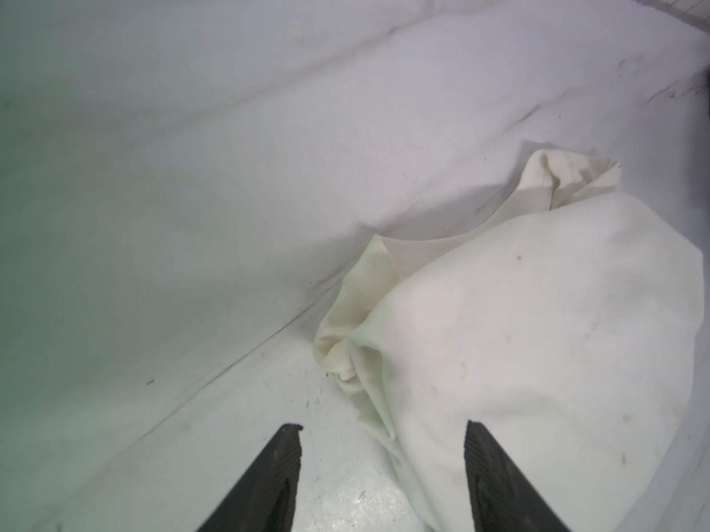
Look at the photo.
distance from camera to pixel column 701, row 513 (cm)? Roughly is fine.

roughly 26 cm

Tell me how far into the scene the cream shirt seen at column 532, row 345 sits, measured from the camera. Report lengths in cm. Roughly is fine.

roughly 17 cm

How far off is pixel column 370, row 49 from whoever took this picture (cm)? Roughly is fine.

roughly 16 cm

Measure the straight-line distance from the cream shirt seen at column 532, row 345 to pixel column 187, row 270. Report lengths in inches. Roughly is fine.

roughly 7 in

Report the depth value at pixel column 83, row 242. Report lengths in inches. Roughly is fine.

roughly 5 in

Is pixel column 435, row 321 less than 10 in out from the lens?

yes

